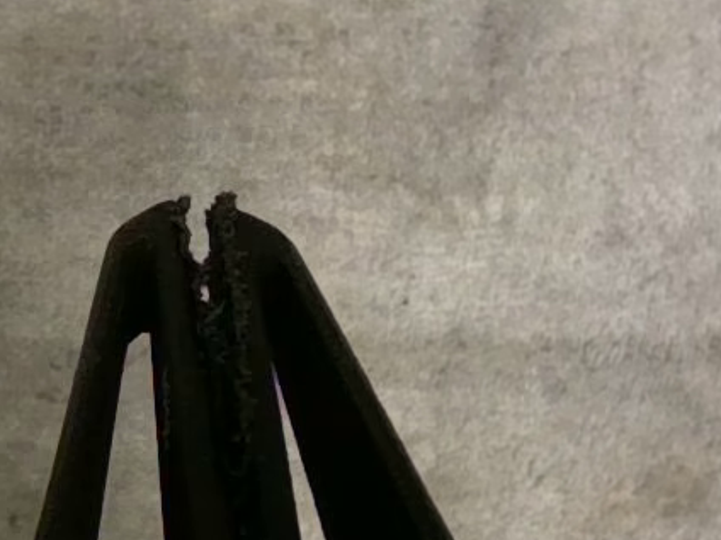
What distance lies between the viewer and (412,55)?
1.487 ft

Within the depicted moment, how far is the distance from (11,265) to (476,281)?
195 mm

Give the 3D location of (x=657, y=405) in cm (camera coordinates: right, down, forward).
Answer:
(12.5, 5.9, 53.0)

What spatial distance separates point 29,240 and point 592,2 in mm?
239

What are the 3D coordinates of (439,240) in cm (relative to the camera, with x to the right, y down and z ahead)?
(3.0, -1.3, 48.1)

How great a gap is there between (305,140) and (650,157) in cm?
14.1

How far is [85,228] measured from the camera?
1.459 ft

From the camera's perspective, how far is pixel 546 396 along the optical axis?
20.35 inches

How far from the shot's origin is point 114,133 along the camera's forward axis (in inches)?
17.13

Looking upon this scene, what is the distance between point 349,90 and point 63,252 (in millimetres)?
132

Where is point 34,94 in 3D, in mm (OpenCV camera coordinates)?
(-127, -70, 423)

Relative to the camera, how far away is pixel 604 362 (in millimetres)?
518

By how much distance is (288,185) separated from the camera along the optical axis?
18.05 inches

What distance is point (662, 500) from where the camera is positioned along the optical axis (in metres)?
0.546

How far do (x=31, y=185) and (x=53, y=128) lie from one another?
0.025 meters

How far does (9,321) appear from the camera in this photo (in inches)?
17.71

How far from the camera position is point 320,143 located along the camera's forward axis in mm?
456

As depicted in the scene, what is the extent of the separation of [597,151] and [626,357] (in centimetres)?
9.4
